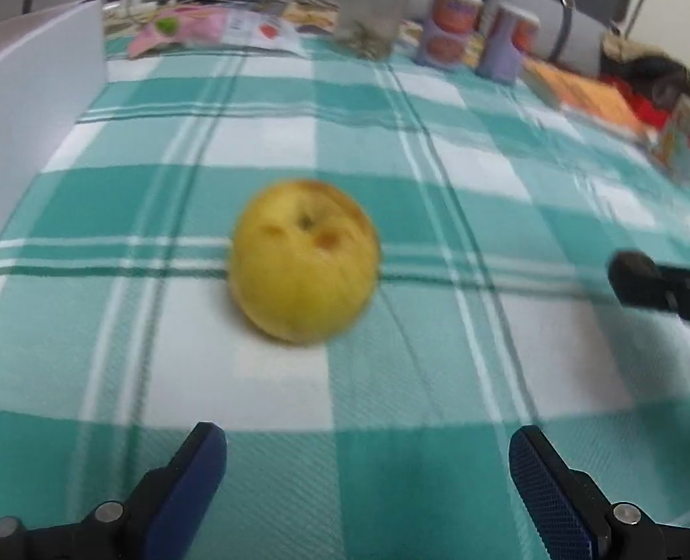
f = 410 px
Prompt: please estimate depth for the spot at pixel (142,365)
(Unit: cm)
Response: 15.4 centimeters

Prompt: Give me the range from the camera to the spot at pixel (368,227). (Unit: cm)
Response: 16.3 centimeters

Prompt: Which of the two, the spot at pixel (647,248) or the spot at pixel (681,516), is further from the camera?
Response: The spot at pixel (647,248)

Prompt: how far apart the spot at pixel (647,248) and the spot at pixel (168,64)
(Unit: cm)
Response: 52.7 centimeters

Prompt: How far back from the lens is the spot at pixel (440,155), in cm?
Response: 31.2 centimeters

